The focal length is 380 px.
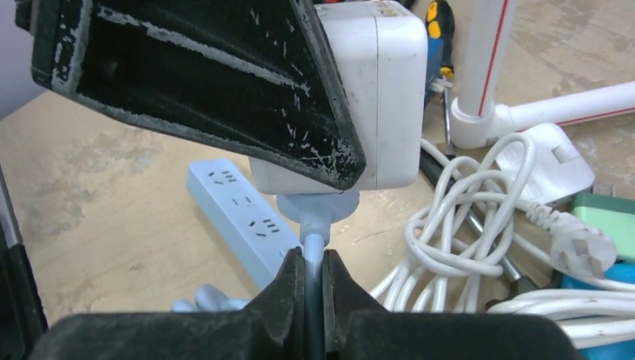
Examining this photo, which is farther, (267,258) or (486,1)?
(267,258)

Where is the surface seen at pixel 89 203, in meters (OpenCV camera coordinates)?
(-0.242, 0.025, 0.398)

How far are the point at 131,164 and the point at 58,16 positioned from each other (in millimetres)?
372

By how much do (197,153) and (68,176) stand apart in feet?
0.523

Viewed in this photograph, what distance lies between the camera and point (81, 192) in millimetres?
410

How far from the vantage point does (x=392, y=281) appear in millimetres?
275

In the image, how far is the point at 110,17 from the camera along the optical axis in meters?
0.080

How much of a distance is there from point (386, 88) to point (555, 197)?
23.5 cm

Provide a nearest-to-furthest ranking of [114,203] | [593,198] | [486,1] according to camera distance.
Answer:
[486,1], [593,198], [114,203]

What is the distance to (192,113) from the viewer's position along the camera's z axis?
0.099m

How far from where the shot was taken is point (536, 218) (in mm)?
257

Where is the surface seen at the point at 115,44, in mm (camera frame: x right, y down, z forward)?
(-46, -31, 86)

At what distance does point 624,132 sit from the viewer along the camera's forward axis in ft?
1.034

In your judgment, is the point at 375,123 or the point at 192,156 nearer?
the point at 375,123

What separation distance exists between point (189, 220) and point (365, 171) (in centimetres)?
28.3

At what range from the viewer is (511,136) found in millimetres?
282

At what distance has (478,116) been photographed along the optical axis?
29.2 centimetres

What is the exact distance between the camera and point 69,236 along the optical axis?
1.252 feet

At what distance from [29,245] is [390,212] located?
36.8 centimetres

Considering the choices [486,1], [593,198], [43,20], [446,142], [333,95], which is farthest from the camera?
[446,142]

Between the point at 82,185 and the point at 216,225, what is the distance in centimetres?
20.2

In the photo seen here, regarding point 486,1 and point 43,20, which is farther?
point 486,1

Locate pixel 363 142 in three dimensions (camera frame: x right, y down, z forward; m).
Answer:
(0.014, -0.011, 0.112)
